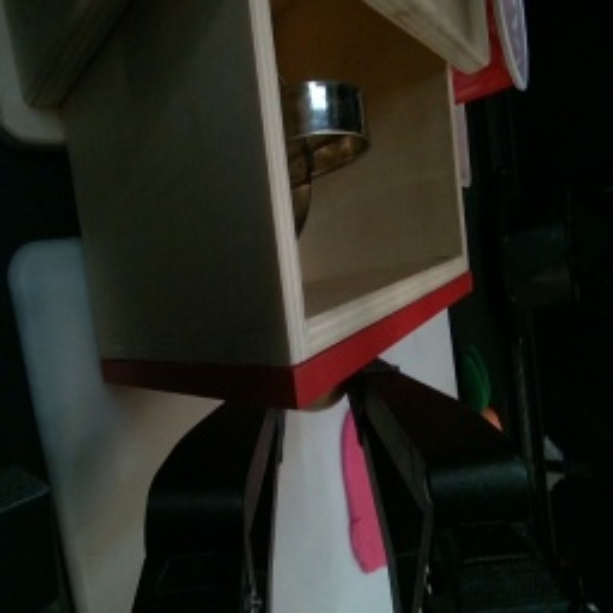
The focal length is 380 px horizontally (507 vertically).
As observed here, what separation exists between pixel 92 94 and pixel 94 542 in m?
0.096

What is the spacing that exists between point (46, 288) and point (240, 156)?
75mm

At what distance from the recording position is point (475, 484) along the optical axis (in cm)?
7.1

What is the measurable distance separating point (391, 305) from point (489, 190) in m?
0.472

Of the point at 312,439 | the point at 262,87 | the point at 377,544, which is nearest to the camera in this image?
the point at 262,87

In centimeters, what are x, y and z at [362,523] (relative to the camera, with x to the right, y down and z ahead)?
(3.3, 9.3, 21.4)

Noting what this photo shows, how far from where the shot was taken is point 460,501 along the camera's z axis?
0.233 feet

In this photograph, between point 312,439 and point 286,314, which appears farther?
point 312,439

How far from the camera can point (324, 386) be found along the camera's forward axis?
7.1 centimetres

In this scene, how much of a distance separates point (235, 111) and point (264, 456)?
0.062 metres

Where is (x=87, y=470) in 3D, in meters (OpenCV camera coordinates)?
(-0.065, 0.036, 0.110)

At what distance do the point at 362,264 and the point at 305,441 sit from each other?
7.4cm

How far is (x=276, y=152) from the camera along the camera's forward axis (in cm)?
6.3

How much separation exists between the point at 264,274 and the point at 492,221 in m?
0.483

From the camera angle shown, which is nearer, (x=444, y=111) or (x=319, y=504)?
(x=444, y=111)

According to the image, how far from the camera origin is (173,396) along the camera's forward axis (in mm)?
133

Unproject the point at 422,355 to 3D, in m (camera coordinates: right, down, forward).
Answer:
(0.094, 0.029, 0.303)

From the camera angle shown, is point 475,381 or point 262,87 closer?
point 262,87

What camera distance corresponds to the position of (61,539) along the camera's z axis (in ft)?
0.343

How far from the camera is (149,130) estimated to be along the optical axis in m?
0.081

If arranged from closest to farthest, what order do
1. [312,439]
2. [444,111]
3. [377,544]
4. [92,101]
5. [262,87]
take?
[262,87]
[92,101]
[444,111]
[312,439]
[377,544]

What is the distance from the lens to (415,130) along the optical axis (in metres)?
0.138

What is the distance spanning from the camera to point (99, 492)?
4.43 inches
